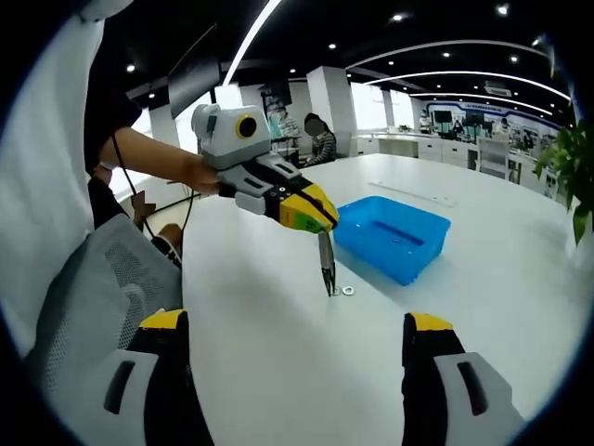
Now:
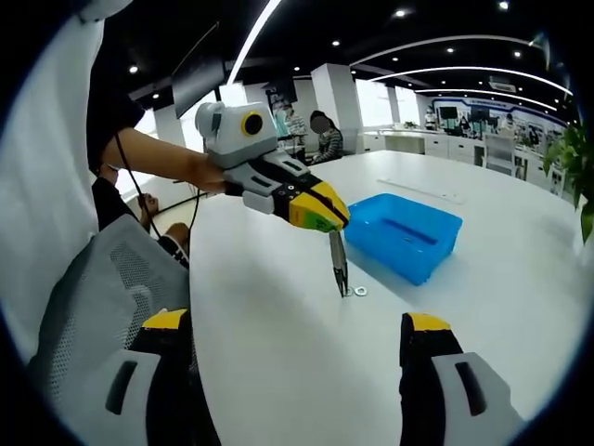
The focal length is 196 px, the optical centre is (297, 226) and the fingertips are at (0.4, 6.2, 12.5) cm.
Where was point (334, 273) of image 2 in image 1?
[322, 272]
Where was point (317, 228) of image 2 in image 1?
[307, 228]
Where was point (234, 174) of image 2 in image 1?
[227, 175]
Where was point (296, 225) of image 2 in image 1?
[287, 226]
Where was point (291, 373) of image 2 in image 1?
[282, 371]
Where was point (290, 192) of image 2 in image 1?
[280, 194]
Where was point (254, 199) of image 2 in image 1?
[246, 200]
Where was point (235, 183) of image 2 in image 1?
[228, 184]
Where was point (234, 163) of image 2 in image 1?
[228, 165]
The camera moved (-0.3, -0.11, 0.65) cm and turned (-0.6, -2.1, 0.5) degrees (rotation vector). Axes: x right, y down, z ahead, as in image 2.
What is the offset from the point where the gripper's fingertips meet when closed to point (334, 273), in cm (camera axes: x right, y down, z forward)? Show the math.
Match in image 1: (322, 272)
Lens distortion: small
Without the rotation = (322, 272) rotated by (0.6, 2.1, -0.5) degrees = (330, 270)
Disparity in x = 330 − 334 = -4 px, too small to triangulate
Estimated depth ≈ 18.4 cm
Right of the camera ≈ 3.6 cm
Down from the camera ≈ 4.5 cm
From the fingertips = (right, down, depth) − fingertips = (3.6, 4.5, 18.4) − (0.4, 6.2, 12.5) = (3.2, -1.7, 5.9) cm
Between the fingers? no
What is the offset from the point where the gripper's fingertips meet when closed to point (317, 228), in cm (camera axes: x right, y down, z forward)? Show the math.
Match in image 1: (307, 228)
Lens distortion: small
Without the rotation = (307, 228) rotated by (0.6, 2.1, -0.5) degrees = (314, 226)
Disparity in x = 314 − 317 = -3 px, too small to triangulate
Estimated depth ≈ 17.2 cm
Right of the camera = (x − centre x) × depth ÷ focal length = (317 − 297) × 17.2 ÷ 196 = 1.8 cm
Down from the camera = (y − centre y) × depth ÷ focal length = (228 − 226) × 17.2 ÷ 196 = 0.2 cm
From the fingertips = (right, down, depth) − fingertips = (1.8, 0.2, 17.2) − (0.4, 6.2, 12.5) = (1.4, -6.0, 4.7) cm
Between the fingers? no
